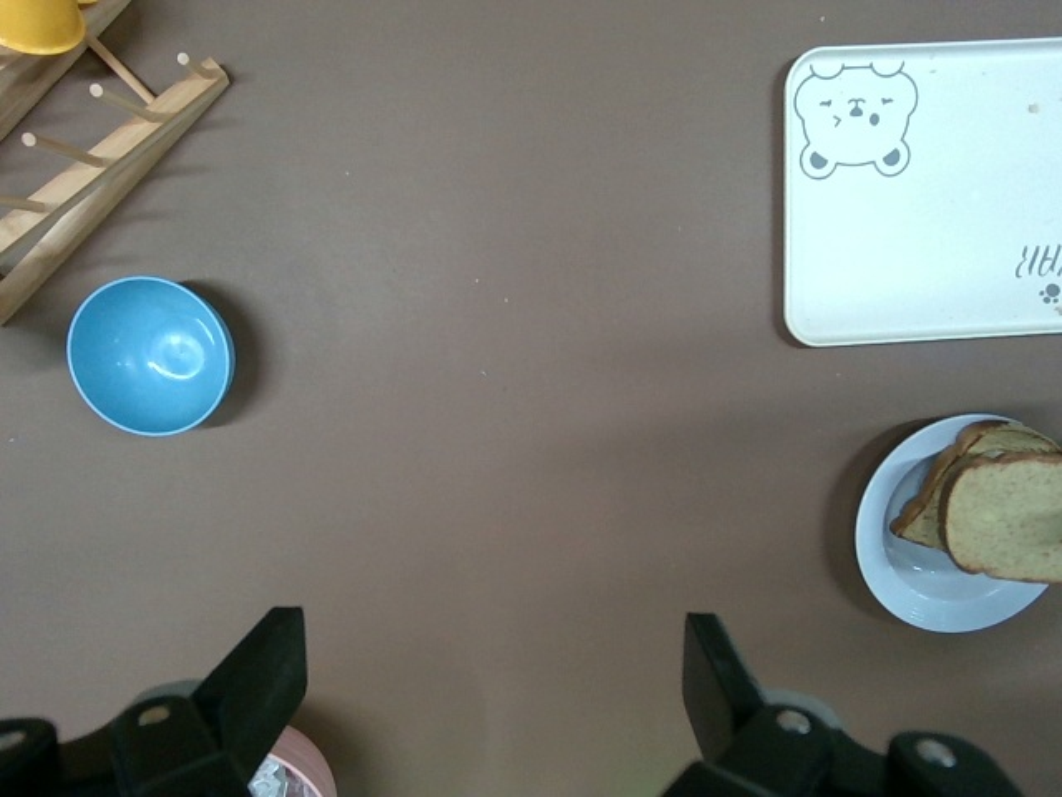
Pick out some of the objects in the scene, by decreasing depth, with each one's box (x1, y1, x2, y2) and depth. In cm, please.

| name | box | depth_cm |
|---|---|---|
| white plate | [856, 413, 1047, 633] | 63.8 |
| white rectangular tray | [785, 38, 1062, 345] | 59.9 |
| pink bowl | [269, 726, 339, 797] | 59.8 |
| bread slice | [889, 420, 1062, 550] | 59.5 |
| blue bowl | [66, 276, 234, 437] | 57.3 |
| bread slice | [941, 453, 1062, 583] | 55.1 |
| wooden mug rack | [0, 0, 229, 325] | 52.6 |

